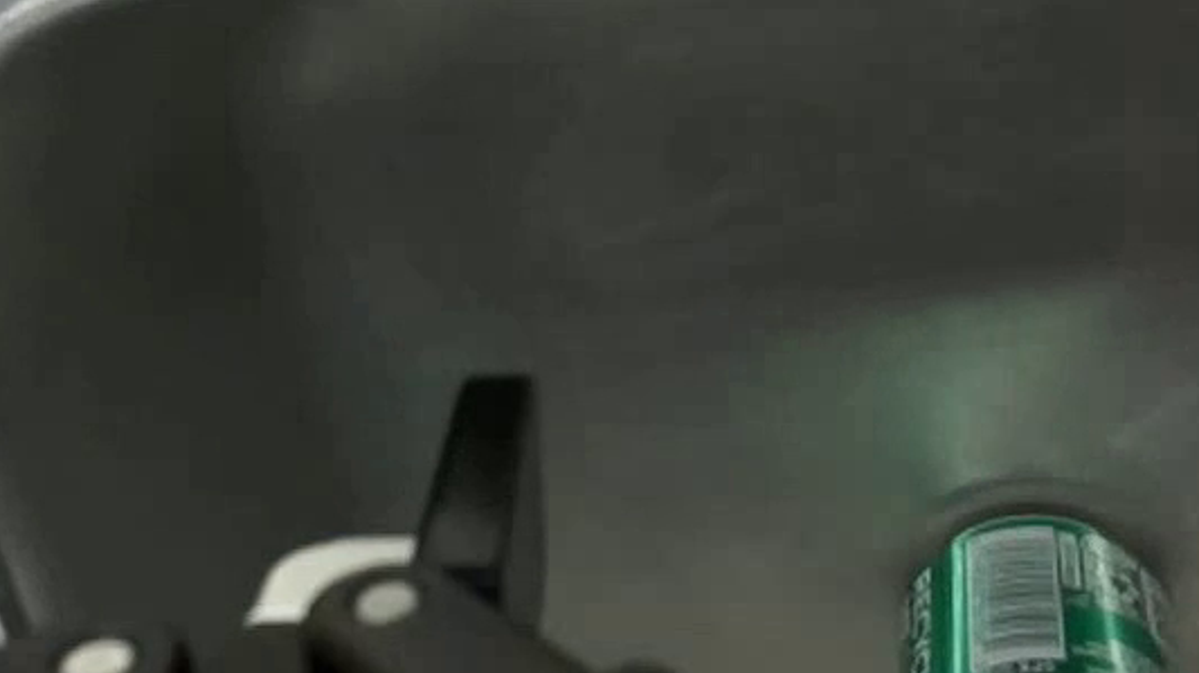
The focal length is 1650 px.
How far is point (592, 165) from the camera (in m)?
0.297
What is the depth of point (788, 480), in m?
0.332
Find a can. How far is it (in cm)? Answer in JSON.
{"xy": [1047, 656], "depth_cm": 29.1}
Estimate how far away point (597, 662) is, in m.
0.357
